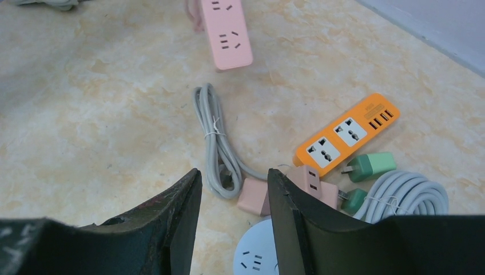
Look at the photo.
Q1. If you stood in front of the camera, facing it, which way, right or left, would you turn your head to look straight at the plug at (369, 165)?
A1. left

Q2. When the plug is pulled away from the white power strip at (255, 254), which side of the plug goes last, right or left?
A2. left

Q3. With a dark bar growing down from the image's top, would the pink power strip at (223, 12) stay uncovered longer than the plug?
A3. no

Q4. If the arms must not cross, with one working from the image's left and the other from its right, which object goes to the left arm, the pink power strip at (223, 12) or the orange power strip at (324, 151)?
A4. the pink power strip

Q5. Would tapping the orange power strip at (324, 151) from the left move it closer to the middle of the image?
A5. no

